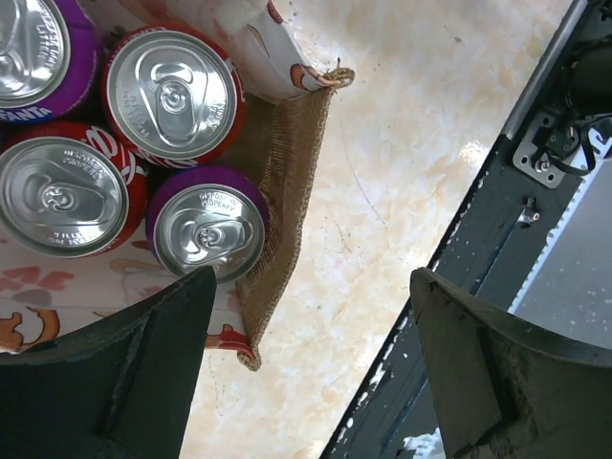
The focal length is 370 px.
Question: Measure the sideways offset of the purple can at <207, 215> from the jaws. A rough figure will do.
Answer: left: 5 cm

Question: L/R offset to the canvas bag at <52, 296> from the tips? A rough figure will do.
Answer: left: 12 cm

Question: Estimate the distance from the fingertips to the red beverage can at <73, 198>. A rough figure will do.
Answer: 11 cm

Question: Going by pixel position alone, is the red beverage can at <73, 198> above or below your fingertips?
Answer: above

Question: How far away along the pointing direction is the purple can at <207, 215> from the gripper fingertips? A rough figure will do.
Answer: 4 cm

